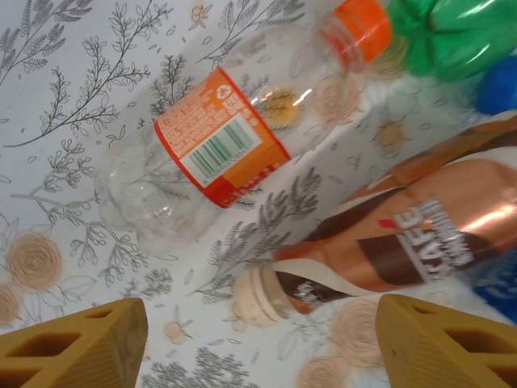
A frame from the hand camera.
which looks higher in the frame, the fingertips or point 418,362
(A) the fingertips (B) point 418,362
A
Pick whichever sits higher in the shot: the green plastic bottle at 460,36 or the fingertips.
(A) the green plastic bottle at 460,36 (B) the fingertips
A
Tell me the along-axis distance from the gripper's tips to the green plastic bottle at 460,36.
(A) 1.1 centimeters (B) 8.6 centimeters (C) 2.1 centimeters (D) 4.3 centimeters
B
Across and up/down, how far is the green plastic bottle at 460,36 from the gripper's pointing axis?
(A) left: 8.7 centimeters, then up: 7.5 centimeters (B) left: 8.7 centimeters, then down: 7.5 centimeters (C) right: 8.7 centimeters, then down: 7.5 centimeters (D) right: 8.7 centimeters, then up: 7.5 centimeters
D
